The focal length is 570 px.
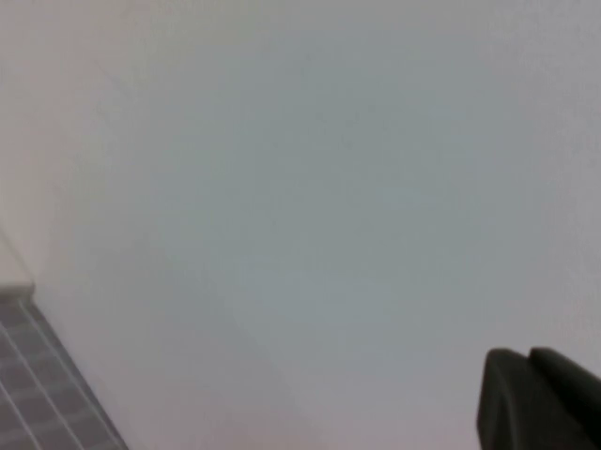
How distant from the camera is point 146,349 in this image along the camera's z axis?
2.063 feet

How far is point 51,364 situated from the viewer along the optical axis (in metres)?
0.682

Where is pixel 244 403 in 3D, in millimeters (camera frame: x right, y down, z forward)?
(-52, 160, 551)

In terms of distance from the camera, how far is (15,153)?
0.734 m

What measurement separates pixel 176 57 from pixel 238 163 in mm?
132

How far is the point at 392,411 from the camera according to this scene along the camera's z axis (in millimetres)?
458

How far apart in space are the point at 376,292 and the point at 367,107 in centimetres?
14.6

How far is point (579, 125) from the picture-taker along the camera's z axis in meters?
0.358

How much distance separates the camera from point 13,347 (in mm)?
673

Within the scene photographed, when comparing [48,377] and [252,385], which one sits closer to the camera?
[252,385]

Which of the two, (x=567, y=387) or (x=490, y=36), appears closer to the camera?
(x=567, y=387)

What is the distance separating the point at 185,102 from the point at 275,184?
13.7 cm

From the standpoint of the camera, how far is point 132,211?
0.619 meters

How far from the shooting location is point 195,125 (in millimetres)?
555

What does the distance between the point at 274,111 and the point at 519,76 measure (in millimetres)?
204

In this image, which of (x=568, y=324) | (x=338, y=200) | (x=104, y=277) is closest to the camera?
(x=568, y=324)

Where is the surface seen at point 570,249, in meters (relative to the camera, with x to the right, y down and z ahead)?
(0.174, 0.008, 0.367)

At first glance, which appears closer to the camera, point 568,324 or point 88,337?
point 568,324

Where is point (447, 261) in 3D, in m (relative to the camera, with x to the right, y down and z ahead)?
(0.108, 0.017, 0.415)

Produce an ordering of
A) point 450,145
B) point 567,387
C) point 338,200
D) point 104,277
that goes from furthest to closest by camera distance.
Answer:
point 104,277 → point 338,200 → point 450,145 → point 567,387

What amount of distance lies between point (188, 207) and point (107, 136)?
14.3 centimetres

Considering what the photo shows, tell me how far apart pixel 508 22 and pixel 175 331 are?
42.6 centimetres

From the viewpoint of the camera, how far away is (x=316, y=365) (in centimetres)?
50.0
